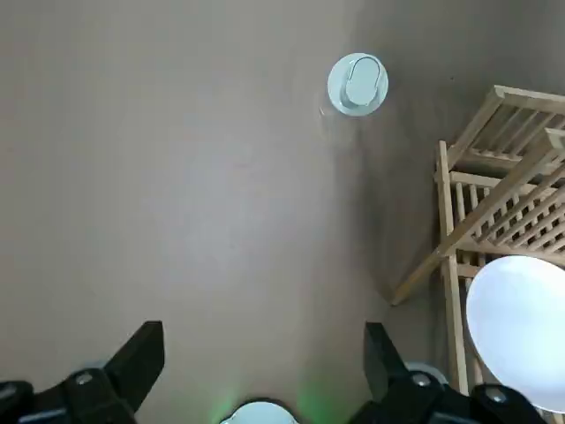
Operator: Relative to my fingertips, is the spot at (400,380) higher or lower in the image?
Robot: Lower.
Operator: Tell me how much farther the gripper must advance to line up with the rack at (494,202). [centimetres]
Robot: 22.6 cm.
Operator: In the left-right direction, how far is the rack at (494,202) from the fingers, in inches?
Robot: 9.2 in right.
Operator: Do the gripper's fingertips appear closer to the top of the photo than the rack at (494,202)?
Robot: No.
